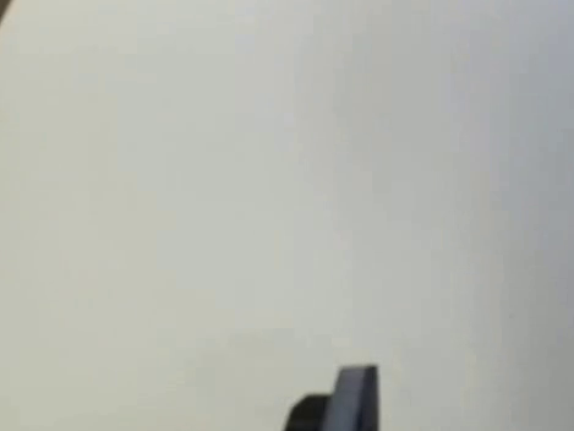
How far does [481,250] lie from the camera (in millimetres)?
594

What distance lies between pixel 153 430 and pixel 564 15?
1.380 ft

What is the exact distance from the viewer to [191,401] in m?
0.680

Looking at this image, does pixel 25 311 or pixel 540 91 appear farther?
pixel 25 311

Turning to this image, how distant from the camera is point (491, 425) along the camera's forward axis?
62.5cm

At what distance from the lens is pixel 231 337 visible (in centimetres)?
65.8

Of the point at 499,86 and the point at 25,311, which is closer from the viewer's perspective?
the point at 499,86

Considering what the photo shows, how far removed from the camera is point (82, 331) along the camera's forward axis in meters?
0.688

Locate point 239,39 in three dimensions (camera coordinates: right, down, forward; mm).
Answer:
(-28, -111, 603)

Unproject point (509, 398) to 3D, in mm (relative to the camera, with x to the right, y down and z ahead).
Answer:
(157, 130, 615)

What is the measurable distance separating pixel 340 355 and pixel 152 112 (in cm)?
20.8

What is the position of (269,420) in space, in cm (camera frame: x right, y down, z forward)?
(-1.3, 15.2, 66.8)

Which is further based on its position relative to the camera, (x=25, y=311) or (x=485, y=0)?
(x=25, y=311)

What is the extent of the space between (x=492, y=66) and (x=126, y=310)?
1.025 ft

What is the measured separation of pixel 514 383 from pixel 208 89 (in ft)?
0.945

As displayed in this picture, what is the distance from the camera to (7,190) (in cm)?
67.4

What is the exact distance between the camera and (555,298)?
23.19 inches

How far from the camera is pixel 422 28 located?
570mm

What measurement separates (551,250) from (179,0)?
0.288m

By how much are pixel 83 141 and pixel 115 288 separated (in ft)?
0.344

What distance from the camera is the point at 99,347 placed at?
688 mm
